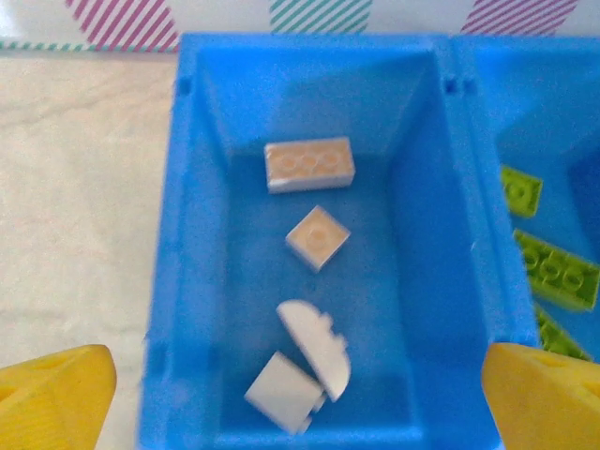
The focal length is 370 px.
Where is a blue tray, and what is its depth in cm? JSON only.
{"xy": [422, 288], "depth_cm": 22.3}
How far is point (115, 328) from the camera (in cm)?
25.6
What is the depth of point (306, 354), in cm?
22.5
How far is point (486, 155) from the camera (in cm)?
18.3
